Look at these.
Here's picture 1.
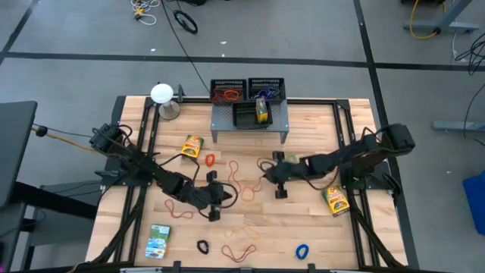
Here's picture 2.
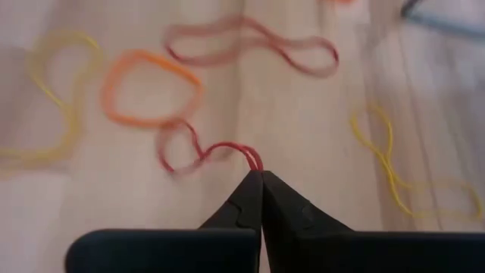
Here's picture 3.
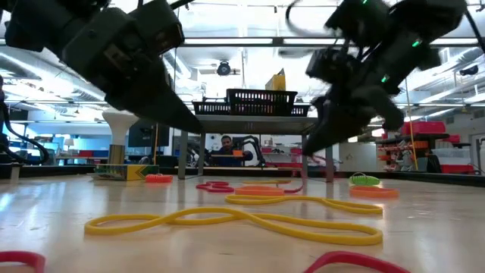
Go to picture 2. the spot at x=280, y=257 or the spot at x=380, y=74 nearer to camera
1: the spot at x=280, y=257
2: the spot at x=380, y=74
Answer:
1: the spot at x=280, y=257
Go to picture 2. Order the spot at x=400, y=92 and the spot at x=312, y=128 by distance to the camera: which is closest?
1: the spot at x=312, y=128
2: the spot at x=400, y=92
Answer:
1: the spot at x=312, y=128
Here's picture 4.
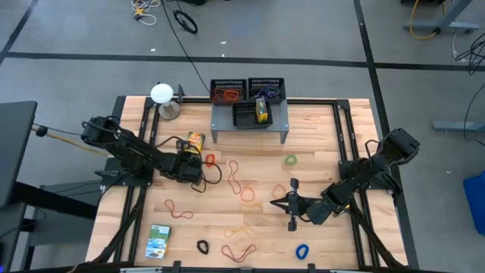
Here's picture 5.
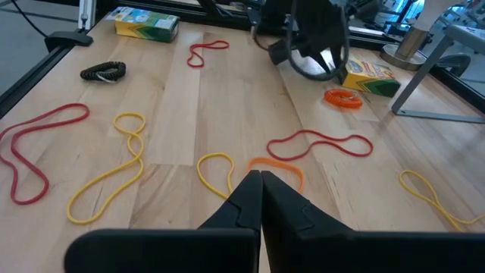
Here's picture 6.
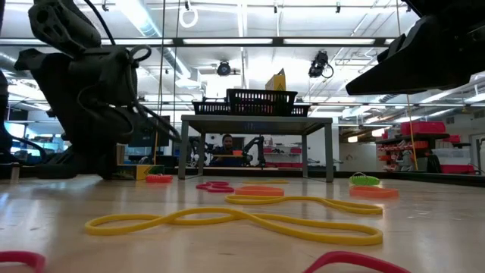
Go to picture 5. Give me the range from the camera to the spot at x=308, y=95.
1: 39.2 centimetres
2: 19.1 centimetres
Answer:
1: 39.2 centimetres
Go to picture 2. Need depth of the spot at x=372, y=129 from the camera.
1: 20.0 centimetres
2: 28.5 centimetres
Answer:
1: 20.0 centimetres
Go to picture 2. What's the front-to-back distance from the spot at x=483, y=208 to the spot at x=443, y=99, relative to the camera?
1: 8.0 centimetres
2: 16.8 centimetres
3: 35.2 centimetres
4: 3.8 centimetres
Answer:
4: 3.8 centimetres
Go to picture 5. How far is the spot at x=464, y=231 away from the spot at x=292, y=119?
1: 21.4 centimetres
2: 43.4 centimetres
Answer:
1: 21.4 centimetres
